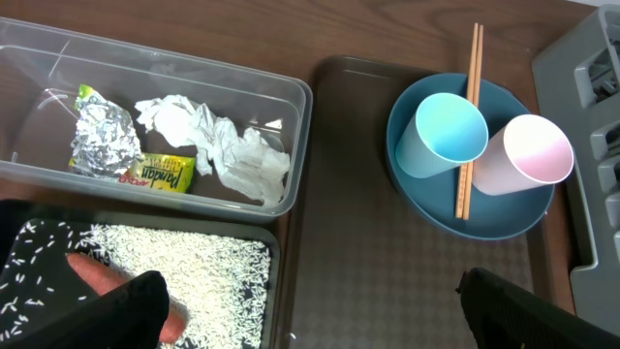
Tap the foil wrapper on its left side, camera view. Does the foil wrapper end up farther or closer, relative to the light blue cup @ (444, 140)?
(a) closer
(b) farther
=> a
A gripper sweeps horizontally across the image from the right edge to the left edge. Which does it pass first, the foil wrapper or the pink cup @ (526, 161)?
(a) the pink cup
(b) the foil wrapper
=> a
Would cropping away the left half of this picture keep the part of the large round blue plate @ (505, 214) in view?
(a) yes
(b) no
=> a
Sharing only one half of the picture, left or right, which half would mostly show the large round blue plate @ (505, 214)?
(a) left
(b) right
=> b
